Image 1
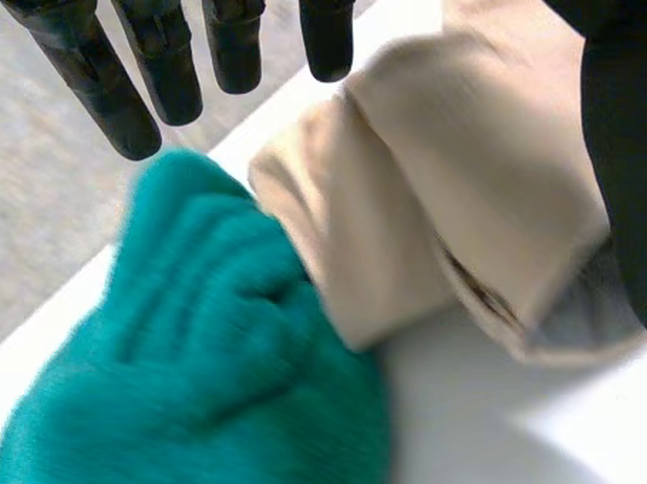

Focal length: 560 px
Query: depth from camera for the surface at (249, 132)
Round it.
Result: 72 centimetres.
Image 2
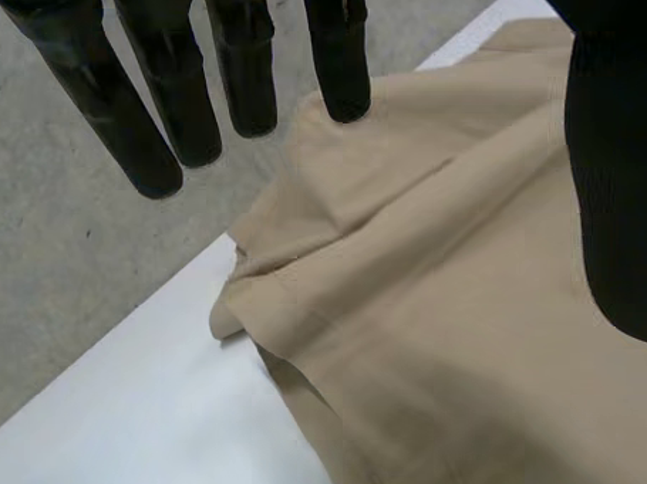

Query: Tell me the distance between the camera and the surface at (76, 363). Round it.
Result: 62 centimetres.
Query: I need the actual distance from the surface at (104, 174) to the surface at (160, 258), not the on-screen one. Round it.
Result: 11 centimetres.
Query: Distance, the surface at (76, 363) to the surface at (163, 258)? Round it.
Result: 15 centimetres.
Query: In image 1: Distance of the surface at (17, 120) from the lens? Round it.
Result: 61 centimetres.
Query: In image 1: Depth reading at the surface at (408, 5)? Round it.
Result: 77 centimetres.
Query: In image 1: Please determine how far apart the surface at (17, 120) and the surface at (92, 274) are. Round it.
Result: 18 centimetres.
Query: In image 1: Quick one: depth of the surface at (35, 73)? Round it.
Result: 62 centimetres.
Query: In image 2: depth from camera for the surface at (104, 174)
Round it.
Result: 63 centimetres.
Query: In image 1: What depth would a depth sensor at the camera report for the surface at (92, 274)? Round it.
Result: 67 centimetres.
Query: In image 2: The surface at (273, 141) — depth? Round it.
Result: 71 centimetres.
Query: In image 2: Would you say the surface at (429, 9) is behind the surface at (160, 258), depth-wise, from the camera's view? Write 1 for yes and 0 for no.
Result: 1
